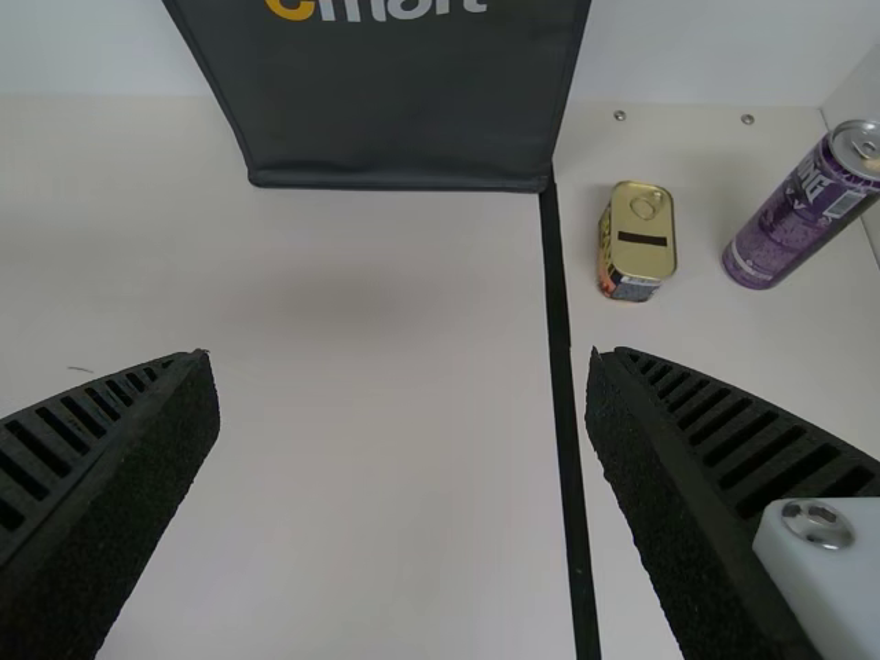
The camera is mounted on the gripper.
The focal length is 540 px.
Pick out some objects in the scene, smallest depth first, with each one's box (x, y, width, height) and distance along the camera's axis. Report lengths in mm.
purple beverage can: [722, 121, 158, 168]; 369 mm
black emart bag: [164, 0, 426, 191]; 436 mm
gold rectangular can: [598, 182, 78, 120]; 454 mm

